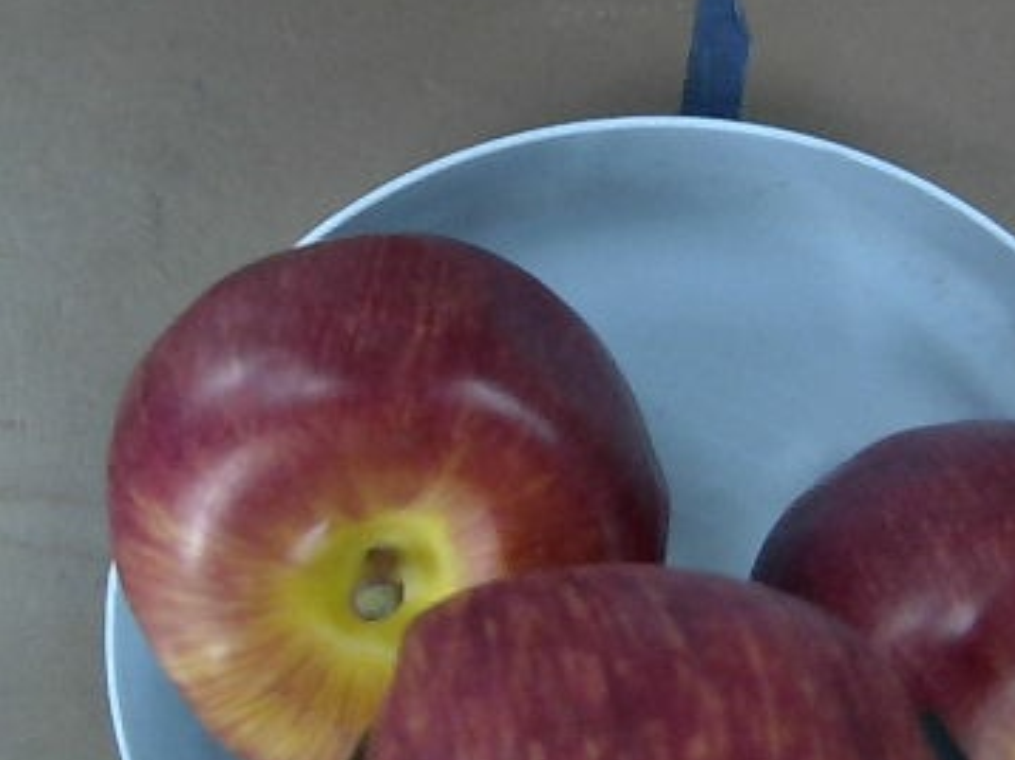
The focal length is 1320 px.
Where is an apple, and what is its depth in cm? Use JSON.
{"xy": [375, 426], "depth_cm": 16.0}
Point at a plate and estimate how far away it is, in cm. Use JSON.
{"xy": [798, 299], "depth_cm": 22.2}
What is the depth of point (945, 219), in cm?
20.8
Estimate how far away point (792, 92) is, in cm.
22.1
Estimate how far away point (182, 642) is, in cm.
16.5
